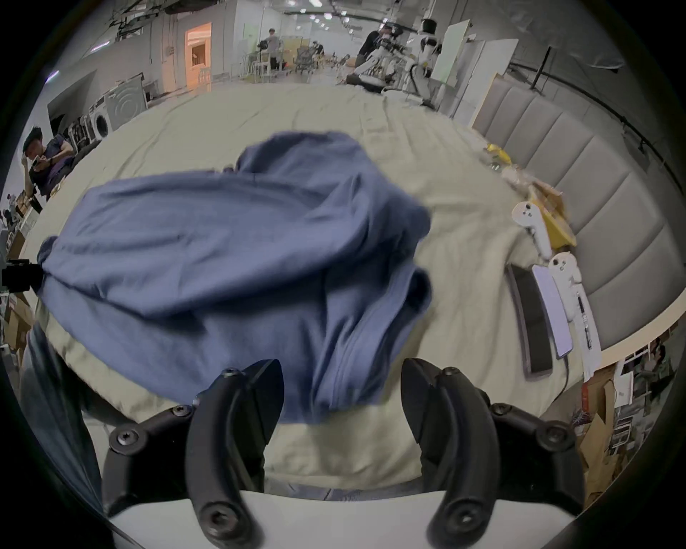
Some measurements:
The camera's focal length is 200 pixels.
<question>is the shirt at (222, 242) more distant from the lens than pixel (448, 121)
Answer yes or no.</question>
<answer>no</answer>
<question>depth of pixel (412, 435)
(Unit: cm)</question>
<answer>11.7 cm</answer>
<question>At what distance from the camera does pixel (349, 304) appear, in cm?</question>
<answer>19.5 cm</answer>
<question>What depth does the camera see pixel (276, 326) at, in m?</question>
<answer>0.186 m</answer>
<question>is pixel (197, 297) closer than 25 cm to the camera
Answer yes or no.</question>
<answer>yes</answer>
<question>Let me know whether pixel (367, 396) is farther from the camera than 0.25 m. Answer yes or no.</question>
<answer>no</answer>
